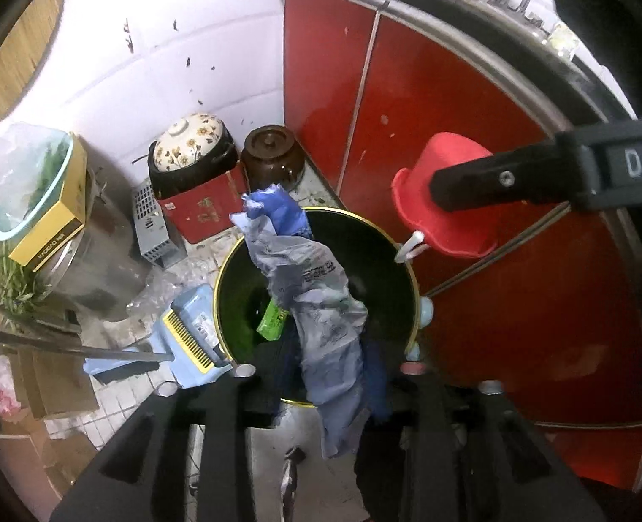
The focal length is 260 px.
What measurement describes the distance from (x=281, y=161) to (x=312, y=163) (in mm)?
189

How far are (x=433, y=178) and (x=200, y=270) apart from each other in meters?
0.844

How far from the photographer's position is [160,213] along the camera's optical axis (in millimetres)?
704

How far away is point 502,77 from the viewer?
0.577 feet

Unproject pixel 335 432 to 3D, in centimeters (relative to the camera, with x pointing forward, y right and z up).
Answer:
(9.8, 0.6, -7.7)

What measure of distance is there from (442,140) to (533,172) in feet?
0.178

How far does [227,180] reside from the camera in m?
0.655

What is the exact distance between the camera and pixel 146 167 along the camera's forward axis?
0.712 m

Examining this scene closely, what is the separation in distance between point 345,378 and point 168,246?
0.789 meters

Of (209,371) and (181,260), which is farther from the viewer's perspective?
(181,260)

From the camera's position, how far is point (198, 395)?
0.211ft

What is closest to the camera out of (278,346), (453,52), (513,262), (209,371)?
(278,346)

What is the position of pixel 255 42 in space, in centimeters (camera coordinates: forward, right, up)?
(53.7, -19.4, 63.5)

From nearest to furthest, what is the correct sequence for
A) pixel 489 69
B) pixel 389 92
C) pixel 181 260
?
1. pixel 489 69
2. pixel 389 92
3. pixel 181 260

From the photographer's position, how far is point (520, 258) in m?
0.292

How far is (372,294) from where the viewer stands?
0.412 meters

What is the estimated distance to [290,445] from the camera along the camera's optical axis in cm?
63.0

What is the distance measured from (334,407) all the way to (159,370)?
0.831 meters

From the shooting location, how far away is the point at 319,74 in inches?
20.37

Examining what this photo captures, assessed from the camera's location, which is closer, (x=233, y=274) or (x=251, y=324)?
(x=233, y=274)

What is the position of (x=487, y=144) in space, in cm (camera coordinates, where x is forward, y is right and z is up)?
(26.1, 21.5, 15.1)

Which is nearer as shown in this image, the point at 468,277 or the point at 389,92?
the point at 389,92

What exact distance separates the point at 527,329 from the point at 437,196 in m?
0.394
